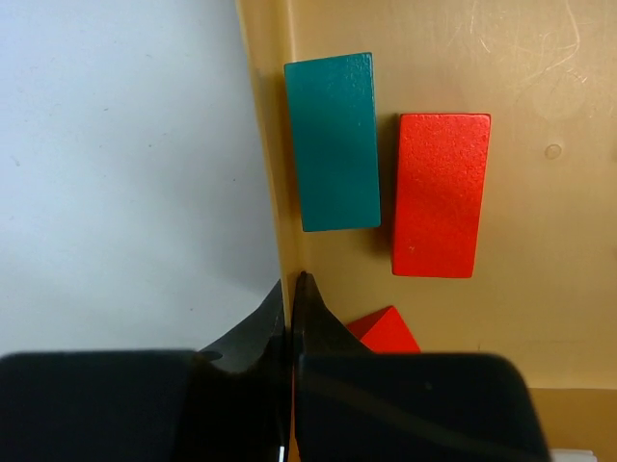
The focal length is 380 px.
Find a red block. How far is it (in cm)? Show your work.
Pixel: (442, 146)
Edge pixels: (436, 276), (445, 114)
Apparent size = sqrt((445 - 436)**2 + (276 - 114)**2) = 162 px
Real size ~ 5.7 cm
Distance = focal length * real size / apparent size = 380 * 5.7 / 162 = 13.4 cm
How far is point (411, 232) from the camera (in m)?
0.136
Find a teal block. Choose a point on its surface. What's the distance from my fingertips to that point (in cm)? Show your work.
Where the fingertips would meet: pixel (297, 283), depth ~ 14.9 cm
Teal block: pixel (331, 93), depth ~ 11.3 cm
Forward = object depth - fingertip depth = 11.3 - 14.9 = -3.6 cm
Right of the fingertips ~ 1.1 cm
Down from the fingertips ~ -6.1 cm
Total distance = sqrt(forward**2 + right**2 + down**2) = sqrt((-3.6)**2 + 1.1**2 + (-6.1)**2) = 7.2 cm
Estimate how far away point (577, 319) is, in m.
0.161
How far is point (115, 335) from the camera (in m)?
0.189
